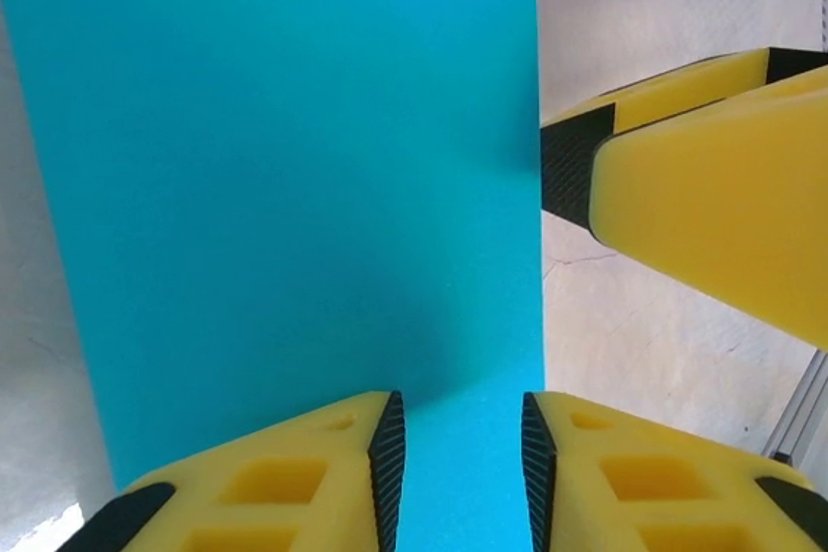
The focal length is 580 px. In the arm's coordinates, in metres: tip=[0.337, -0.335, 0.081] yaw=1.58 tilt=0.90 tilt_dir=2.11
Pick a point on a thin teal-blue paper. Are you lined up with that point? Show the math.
Thin teal-blue paper: at (276, 48)
Spot straight below the gripper: (341, 374)
Offset right in the picture ≈ -0.010 m
Offset up in the picture ≈ 0.064 m
Picture right, in the arm's axes = (cos(yaw), sin(yaw)) = (cos(1.58), sin(1.58)) = (-0.009, 1.000)
Picture up, in the arm's axes = (-sin(yaw), cos(yaw)) = (-1.000, -0.009)
Move = offset right × picture right + offset up × picture up = -0.010 × (-0.009, 1.000) + 0.064 × (-1.000, -0.009) = (-0.064, -0.011) m
Target = tip + move = (0.337, -0.335) + (-0.064, -0.011) = (0.273, -0.346) m
Length of the move = √((-0.064)² + (-0.011)²) = 0.065 m
Lined up (within 0.02 m)? 0.065 ≥ 0.02, so no
